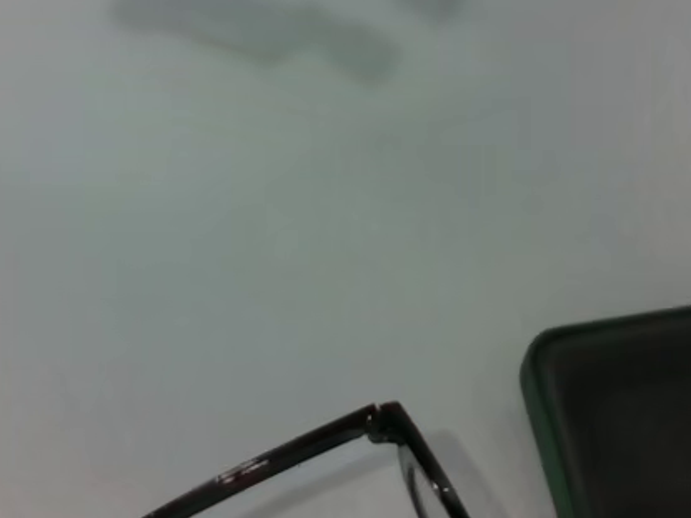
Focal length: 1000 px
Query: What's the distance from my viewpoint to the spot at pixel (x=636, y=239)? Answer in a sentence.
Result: The z-distance from the camera to the spot at pixel (x=636, y=239) is 0.305 m.
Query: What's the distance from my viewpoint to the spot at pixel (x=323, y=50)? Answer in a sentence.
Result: The z-distance from the camera to the spot at pixel (x=323, y=50) is 0.331 m.
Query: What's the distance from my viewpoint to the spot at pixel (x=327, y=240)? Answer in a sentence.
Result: The z-distance from the camera to the spot at pixel (x=327, y=240) is 0.300 m.
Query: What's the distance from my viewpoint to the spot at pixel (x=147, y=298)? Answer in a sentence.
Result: The z-distance from the camera to the spot at pixel (x=147, y=298) is 0.290 m.
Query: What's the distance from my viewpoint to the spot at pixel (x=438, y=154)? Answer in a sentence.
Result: The z-distance from the camera to the spot at pixel (x=438, y=154) is 0.315 m.
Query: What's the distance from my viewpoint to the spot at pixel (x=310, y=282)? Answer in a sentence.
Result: The z-distance from the camera to the spot at pixel (x=310, y=282) is 0.294 m.
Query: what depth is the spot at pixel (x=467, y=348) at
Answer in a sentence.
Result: Relative to the camera, the spot at pixel (x=467, y=348) sits at a depth of 0.287 m.
